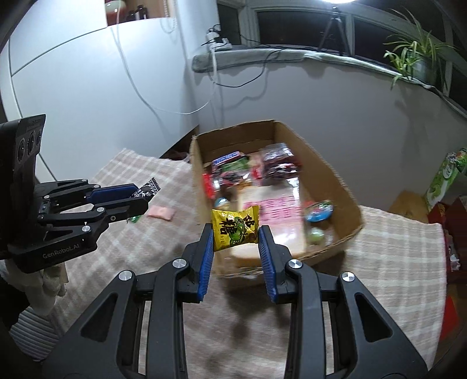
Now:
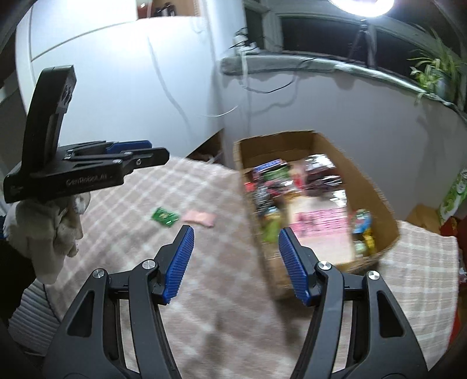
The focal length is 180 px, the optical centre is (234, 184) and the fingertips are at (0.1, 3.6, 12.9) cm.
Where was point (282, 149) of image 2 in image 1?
[243, 140]
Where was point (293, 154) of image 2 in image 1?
[254, 145]
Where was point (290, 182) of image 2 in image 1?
[247, 173]
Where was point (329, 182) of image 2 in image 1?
[282, 169]
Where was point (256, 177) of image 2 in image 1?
[214, 169]
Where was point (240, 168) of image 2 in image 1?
[198, 162]
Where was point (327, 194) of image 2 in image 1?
[283, 182]
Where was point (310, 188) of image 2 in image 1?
[265, 177]
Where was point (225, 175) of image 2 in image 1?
[187, 170]
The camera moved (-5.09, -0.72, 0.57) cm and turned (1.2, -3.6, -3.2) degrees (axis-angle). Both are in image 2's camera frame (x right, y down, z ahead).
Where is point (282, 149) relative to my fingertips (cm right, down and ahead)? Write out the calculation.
Match in image 1: (243, 140)
Lens distortion: too large to triangulate
Estimated depth: about 33.7 cm
Right of the camera: about 9.3 cm
Down from the camera: about -6.8 cm
From the fingertips = (right, down, depth) - fingertips = (9.3, -6.8, 33.7) - (0.1, 3.6, 12.9) = (9.2, -10.4, 20.8) cm
If I closed now, would that point be between the fingertips? no
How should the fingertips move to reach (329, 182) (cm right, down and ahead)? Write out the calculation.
Match in image 1: (282, 169)
Lens distortion: too large to triangulate
Estimated depth: about 21.8 cm
Right of the camera: about 12.6 cm
Down from the camera: about -0.3 cm
From the fingertips = (right, down, depth) - fingertips = (12.6, -0.3, 21.8) - (0.1, 3.6, 12.9) = (12.5, -3.9, 8.9) cm
If I closed now, would that point be between the fingertips? no
